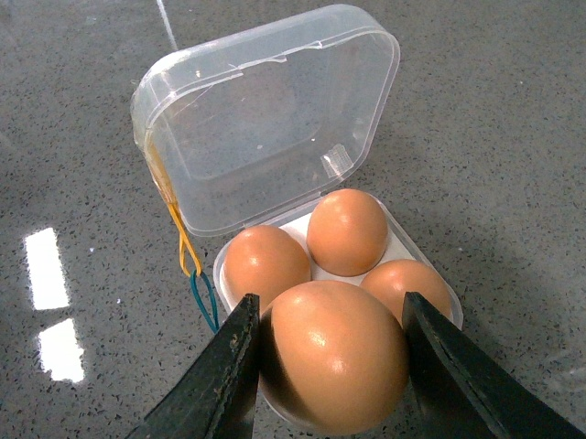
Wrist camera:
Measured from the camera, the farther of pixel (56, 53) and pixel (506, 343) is pixel (56, 53).
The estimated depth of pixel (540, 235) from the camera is 23.5 cm.
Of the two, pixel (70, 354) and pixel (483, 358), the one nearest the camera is pixel (483, 358).
